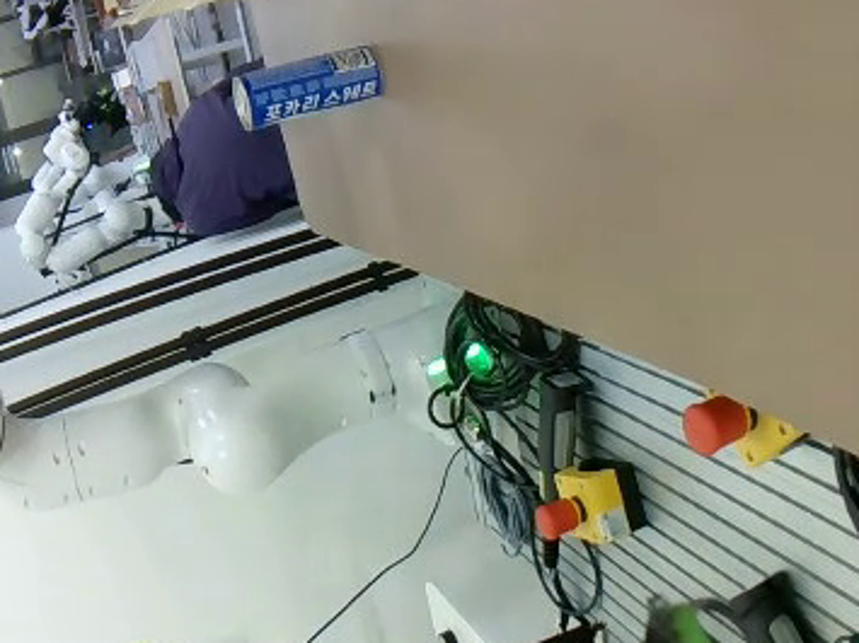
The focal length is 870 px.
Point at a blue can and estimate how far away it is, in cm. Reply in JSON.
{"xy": [306, 90], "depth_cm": 76.6}
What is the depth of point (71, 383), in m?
1.632
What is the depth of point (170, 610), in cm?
172.8
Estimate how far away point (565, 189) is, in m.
0.567
